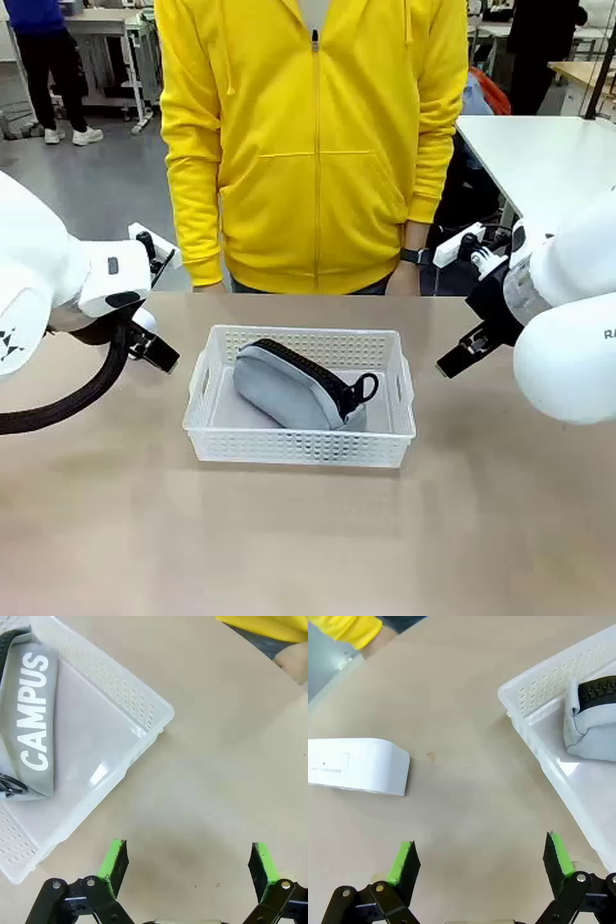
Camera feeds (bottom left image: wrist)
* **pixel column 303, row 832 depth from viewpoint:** 0.259 metres.
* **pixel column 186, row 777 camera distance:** 0.268 metres.
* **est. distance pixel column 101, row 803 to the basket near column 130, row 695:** 0.122 metres.
